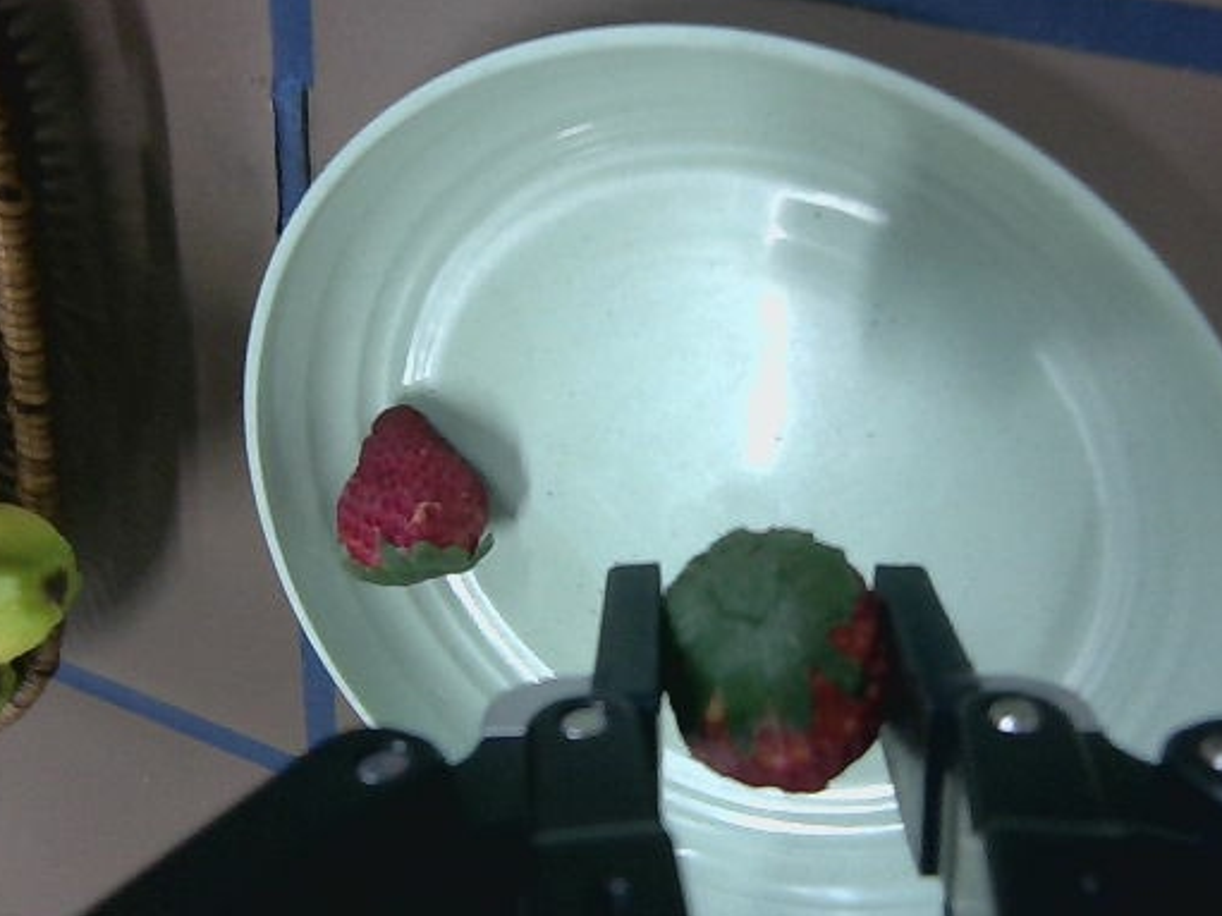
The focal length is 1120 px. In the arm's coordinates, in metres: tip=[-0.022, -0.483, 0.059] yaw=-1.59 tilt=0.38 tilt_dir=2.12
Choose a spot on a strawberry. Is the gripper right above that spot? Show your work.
Strawberry: at (773, 654)
Spot straight below the gripper: (771, 630)
Gap right in the image ≈ 0.007 m
Gap up in the image ≈ 0.016 m (measured parallel to the ground, though from here the point appears below the landing spot)
Image right, in the arm's axes = (cos(yaw), sin(yaw)) = (cos(-1.59), sin(-1.59)) = (-0.019, -1.000)
Image up, in the arm's axes = (-sin(yaw), cos(yaw)) = (1.000, -0.019)
Move = gap right * image right + gap up * image up = 0.007 * (-0.019, -1.000) + 0.016 * (1.000, -0.019) = (0.016, -0.007) m
Goal = tip + move = (-0.022, -0.483) + (0.016, -0.007) = (-0.006, -0.490) m
Distance to move = sqrt(0.016^2 + (-0.007)^2) = 0.017 m
Lined up (within 0.02 m)? 0.017 < 0.02, so yes
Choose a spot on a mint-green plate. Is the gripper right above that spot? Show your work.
Mint-green plate: at (1031, 386)
Spot straight below the gripper: (771, 630)
Gap right in the image ≈ 0.030 m
Gap up in the image ≈ 0.019 m
Image right, in the arm's axes = (cos(yaw), sin(yaw)) = (cos(-1.59), sin(-1.59)) = (-0.019, -1.000)
Image up, in the arm's axes = (-sin(yaw), cos(yaw)) = (1.000, -0.019)
Move = gap right * image right + gap up * image up = 0.030 * (-0.019, -1.000) + 0.019 * (1.000, -0.019) = (0.018, -0.030) m
Goal = tip + move = (-0.022, -0.483) + (0.018, -0.030) = (-0.004, -0.513) m
Distance to move = sqrt(0.018^2 + (-0.030)^2) = 0.035 m
Lined up (within 0.02 m)? 0.035 >= 0.02, so no
